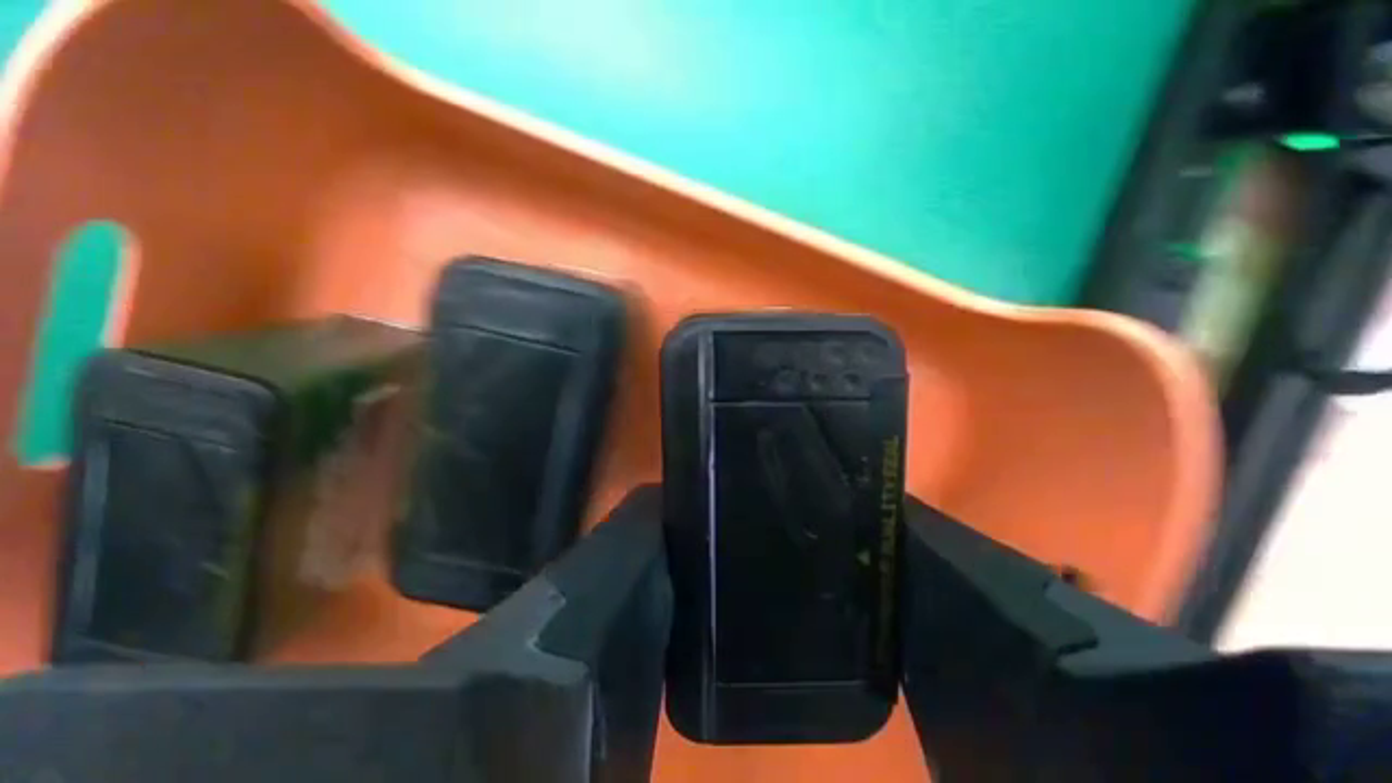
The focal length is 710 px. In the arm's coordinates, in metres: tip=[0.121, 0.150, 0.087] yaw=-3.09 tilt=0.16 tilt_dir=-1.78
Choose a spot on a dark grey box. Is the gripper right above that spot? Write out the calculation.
Dark grey box: at (786, 436)
Spot straight below the gripper: (772, 514)
Offset right in the picture ≈ -0.001 m
Offset up in the picture ≈ 0.018 m
Picture right, in the arm's axes = (cos(yaw), sin(yaw)) = (cos(-3.09), sin(-3.09)) = (-0.999, -0.052)
Picture up, in the arm's axes = (-sin(yaw), cos(yaw)) = (0.052, -0.999)
Move = offset right × picture right + offset up × picture up = -0.001 × (-0.999, -0.052) + 0.018 × (0.052, -0.999) = (0.002, -0.018) m
New position = tip + move = (0.121, 0.150) + (0.002, -0.018) = (0.123, 0.132) m
Length of the move = √(0.002² + (-0.018)²) = 0.018 m
Lined up (within 0.02 m)? 0.018 < 0.02, so yes
